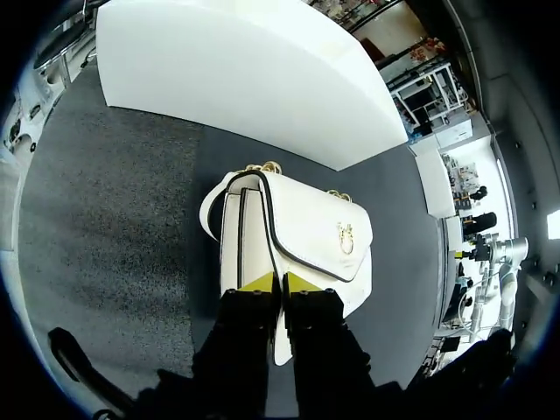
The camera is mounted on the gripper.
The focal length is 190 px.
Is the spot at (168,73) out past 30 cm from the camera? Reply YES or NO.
NO
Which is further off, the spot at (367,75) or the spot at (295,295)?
the spot at (367,75)
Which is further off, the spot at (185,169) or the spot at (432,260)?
the spot at (432,260)
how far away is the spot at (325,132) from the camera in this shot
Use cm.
22.0 cm
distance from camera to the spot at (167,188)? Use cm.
17.1 cm
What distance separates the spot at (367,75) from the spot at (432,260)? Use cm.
90.8 cm
